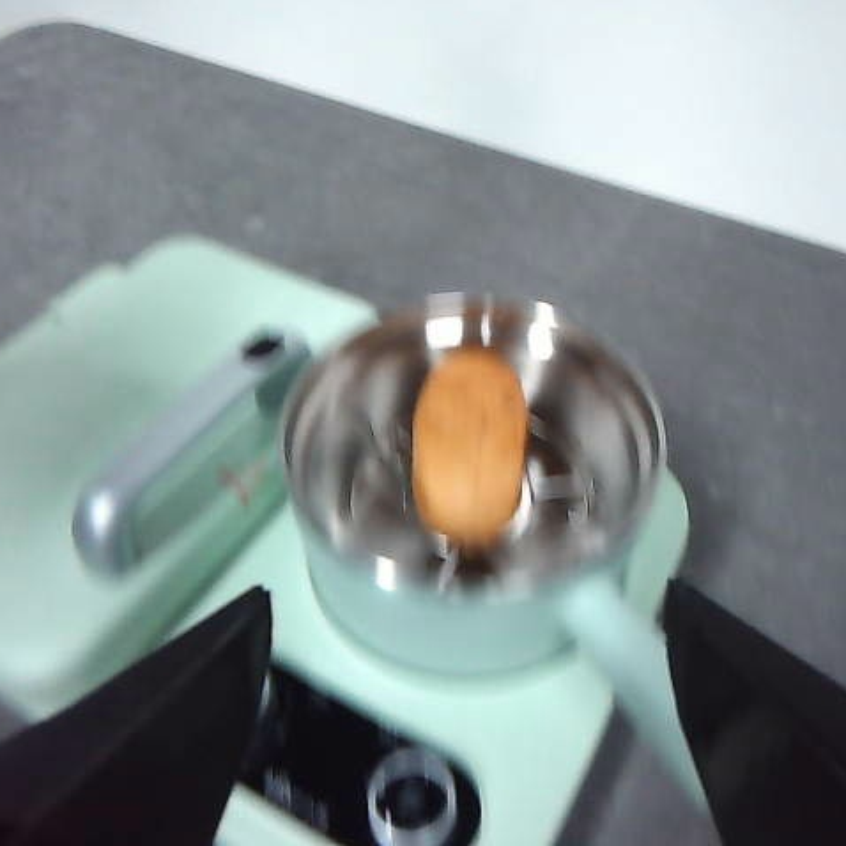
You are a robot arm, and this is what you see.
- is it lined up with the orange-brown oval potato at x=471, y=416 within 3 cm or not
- nope
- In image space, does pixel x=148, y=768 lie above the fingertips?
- nope
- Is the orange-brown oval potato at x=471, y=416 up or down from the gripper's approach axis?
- down
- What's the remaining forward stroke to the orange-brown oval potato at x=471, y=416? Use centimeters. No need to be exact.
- ~20 cm
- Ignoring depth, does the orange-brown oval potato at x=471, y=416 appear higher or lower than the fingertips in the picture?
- higher
